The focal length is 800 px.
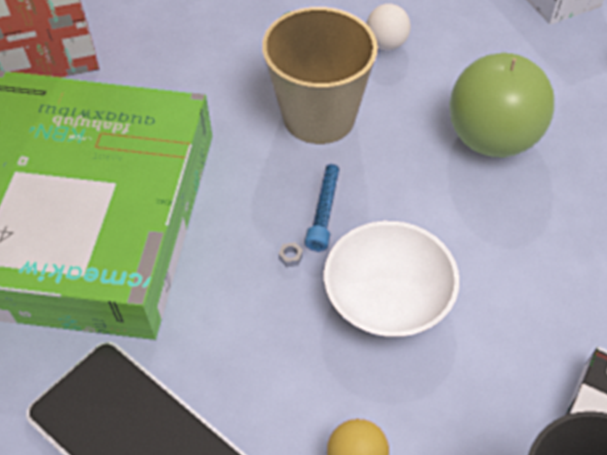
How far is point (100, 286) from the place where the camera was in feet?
1.739

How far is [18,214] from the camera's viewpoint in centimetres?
56.5

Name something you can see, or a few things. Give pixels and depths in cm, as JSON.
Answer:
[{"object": "phone", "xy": [147, 450], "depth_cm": 50.7}, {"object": "bowl", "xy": [392, 278], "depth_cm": 58.5}]

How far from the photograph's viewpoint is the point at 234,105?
69.3 centimetres

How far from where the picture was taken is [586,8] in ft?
2.485

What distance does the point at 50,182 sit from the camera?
581 mm

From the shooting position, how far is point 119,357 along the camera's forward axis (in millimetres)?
546

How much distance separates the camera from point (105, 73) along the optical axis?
0.716 m

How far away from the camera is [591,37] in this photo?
2.432ft
